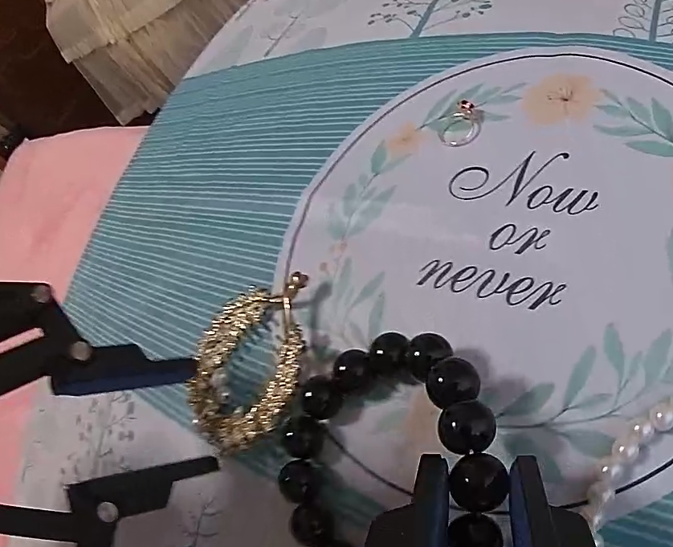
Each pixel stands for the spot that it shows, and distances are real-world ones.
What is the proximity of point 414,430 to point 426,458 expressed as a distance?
0.04 metres

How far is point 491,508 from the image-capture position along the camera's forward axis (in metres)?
0.11

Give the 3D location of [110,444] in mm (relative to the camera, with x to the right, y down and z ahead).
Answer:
(-134, 87, 247)

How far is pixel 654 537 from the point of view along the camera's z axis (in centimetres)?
9.8

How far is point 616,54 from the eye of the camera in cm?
18.0

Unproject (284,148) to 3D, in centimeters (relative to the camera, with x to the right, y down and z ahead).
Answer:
(-3.1, -6.9, 26.5)

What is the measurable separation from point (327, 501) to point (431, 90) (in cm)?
18.7

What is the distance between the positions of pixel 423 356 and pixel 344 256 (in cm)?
6.9

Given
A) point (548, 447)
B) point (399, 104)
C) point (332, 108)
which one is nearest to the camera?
point (548, 447)

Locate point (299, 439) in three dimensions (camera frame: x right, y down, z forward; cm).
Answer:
(-1.4, 5.6, 16.4)

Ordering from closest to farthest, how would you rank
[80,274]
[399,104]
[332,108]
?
[399,104] → [332,108] → [80,274]

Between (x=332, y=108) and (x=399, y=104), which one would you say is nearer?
(x=399, y=104)

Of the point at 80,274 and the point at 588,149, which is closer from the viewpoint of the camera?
the point at 588,149

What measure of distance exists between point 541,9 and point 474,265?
0.16 meters

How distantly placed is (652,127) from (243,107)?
0.816 ft

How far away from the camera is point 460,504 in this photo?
11.3 centimetres

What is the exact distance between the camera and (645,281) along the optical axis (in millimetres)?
132

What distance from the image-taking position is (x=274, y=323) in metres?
0.21

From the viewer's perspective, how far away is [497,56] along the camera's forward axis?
21.5 cm

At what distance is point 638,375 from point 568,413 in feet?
0.08

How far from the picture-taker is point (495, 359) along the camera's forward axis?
0.488 ft

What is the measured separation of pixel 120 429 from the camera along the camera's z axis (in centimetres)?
24.6
